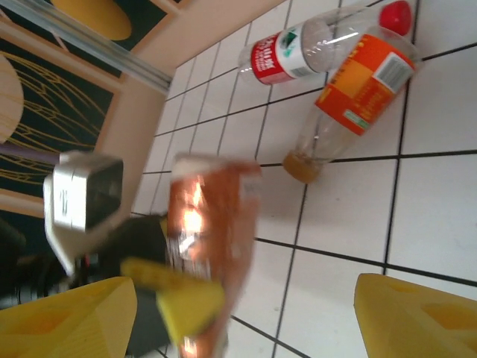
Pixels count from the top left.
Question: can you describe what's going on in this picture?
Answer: a few plastic bottles are lying on a white tiled surface with dark grout lines, and a blurry orange, bottle-like item is close to the camera. dark gripper parts and some yellow pieces show along the left and bottom edges. the view is tilted, with a dark patterned area in the upper left.

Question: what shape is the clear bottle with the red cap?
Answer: it's roughly a cylinder that narrows toward the cap.

Question: How far must the fingertips go to be at the red-labelled bottle seen at 294,48?
Answer: 12.8 inches

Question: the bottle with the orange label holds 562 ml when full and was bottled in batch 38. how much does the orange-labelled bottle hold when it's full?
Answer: it holds 562 ml when full.

Question: Check whether the point seen at 209,238 sits less than 1.9 inches away from the jaw tips. Write 1 for yes and 0 for no.
Answer: 0

